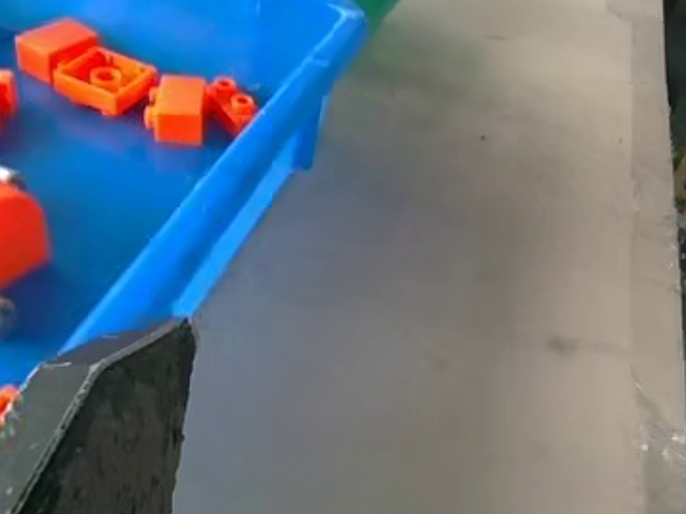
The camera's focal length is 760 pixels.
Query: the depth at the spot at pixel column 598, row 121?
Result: 403 mm.
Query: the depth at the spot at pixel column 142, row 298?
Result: 182 mm.
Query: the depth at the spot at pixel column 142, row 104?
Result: 332 mm.
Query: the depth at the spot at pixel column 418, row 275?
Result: 287 mm.
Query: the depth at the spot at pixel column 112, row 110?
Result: 317 mm.
